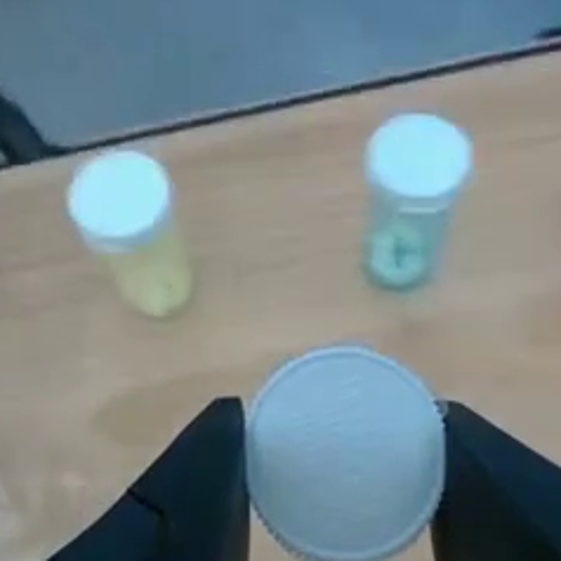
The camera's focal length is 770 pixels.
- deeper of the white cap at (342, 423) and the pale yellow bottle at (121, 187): pale yellow bottle
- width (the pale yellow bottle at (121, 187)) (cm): 2.3
